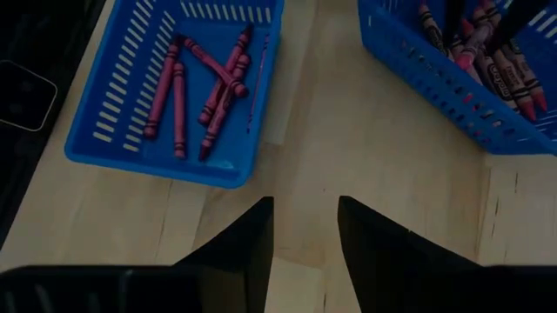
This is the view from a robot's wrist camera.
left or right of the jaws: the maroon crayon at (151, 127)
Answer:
Left.
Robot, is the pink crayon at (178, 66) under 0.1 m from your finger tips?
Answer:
No.
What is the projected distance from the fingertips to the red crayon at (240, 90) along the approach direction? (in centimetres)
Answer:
About 11.9 cm.
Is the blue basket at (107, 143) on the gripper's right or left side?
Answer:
Left.
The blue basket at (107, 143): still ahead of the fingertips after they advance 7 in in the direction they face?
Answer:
No.
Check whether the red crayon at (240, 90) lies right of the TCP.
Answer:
No.
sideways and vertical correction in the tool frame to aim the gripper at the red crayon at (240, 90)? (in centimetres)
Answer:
Left: 4.1 cm / up: 2.8 cm.
